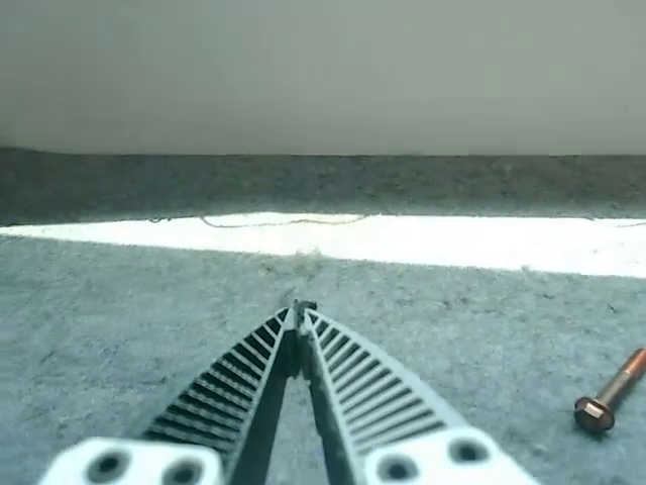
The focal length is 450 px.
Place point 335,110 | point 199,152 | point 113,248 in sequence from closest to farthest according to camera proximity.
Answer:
point 113,248 < point 335,110 < point 199,152

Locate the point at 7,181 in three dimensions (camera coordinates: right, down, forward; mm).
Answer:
(-346, -66, 500)

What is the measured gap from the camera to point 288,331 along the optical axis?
0.392 ft

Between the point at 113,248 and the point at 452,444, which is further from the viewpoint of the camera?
the point at 113,248

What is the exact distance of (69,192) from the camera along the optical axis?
47.5 centimetres

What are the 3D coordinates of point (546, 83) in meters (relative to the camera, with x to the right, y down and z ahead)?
(0.212, -0.150, 0.434)

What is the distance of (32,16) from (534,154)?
52.1cm

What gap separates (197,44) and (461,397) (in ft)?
1.28

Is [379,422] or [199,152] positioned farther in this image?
[199,152]

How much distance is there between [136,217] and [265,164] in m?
0.14

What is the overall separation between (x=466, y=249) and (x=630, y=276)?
118 millimetres

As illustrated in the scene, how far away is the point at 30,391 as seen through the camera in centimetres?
29.4

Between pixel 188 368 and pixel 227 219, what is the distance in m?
0.16

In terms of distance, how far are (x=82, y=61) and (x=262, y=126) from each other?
0.630ft

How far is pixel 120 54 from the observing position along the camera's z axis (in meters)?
0.46

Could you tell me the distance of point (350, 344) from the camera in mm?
107

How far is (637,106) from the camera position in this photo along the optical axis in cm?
43.9

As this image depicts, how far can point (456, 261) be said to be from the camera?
365 millimetres

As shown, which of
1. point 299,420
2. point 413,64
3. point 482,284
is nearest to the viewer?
point 299,420

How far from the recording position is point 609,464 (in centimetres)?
24.0

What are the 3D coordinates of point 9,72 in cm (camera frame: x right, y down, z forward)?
(-33.3, -18.0, 48.2)

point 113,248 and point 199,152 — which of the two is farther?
point 199,152

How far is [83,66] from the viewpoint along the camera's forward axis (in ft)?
1.54
